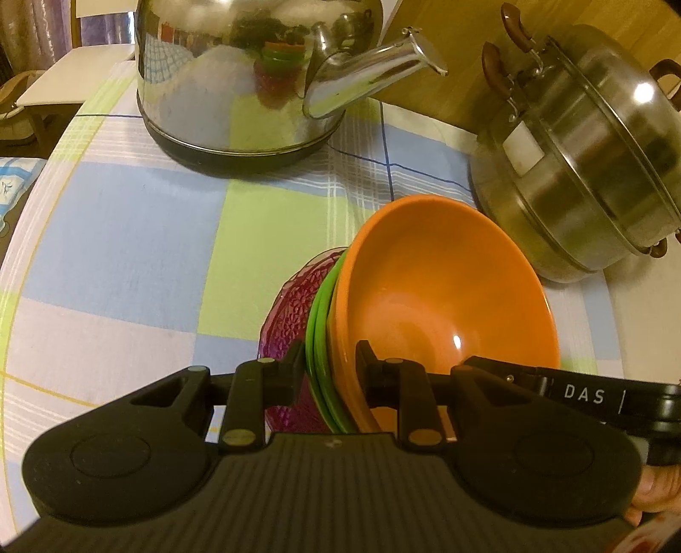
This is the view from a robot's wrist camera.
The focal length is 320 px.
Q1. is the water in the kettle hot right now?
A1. can't tell from a photo whether there's any water in it or how hot it is.

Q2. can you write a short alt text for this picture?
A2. a black gripper reaches over a stack of colorful bowls on a checked tablecloth, with shiny metal cookware behind.

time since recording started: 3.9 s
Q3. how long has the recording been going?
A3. it's been going for 3.9 s.

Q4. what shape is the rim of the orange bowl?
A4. round

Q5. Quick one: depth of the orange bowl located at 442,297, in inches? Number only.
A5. 8.2

